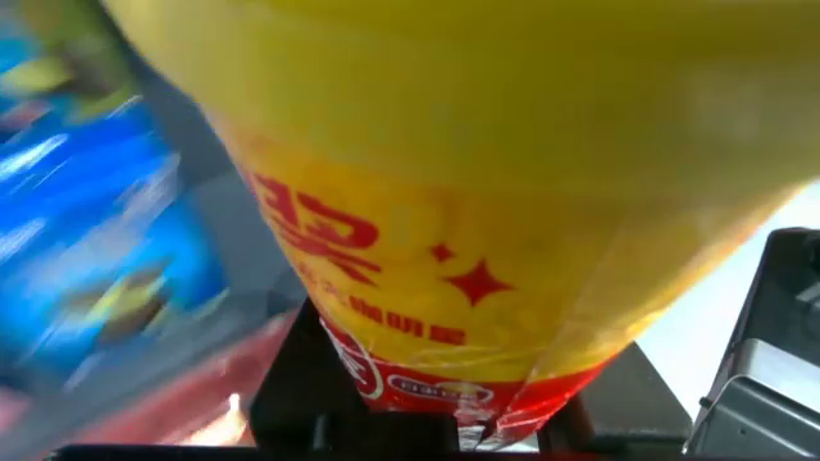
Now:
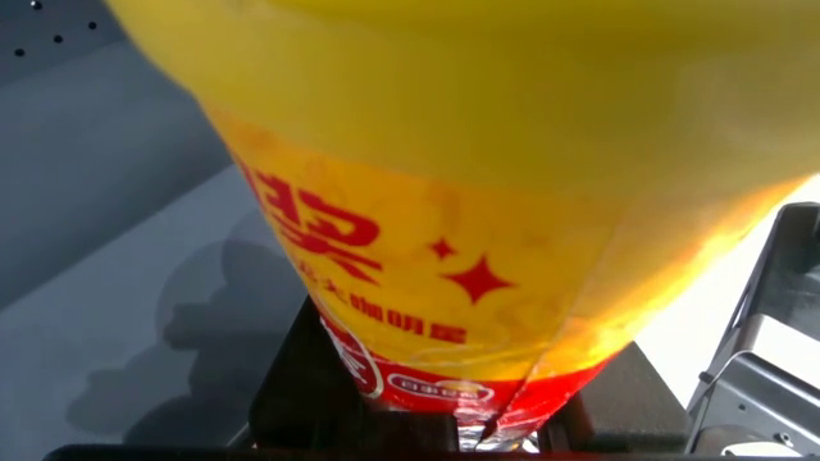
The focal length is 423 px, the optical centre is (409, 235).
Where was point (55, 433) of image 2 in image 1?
[248, 235]
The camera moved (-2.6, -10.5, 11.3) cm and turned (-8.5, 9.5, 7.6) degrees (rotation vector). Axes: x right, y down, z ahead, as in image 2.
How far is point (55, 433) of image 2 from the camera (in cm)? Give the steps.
Match in image 1: (248, 235)
Lens distortion: small
Without the rotation = (248, 235) rotated by (8.5, -9.5, -7.6) degrees = (157, 198)
Shift in y = 198 - 433 = -235 px
Pixels from centre = 198 - 235 = -37 px
Depth = (focal length * move down - pixels from centre * move ahead) / shift = (423 * (-10.5) - (-37) * 11.3) / (-235) = (-4441.5 - (-418.1)) / (-235) = -4023.4 / (-235) = 17.1 cm
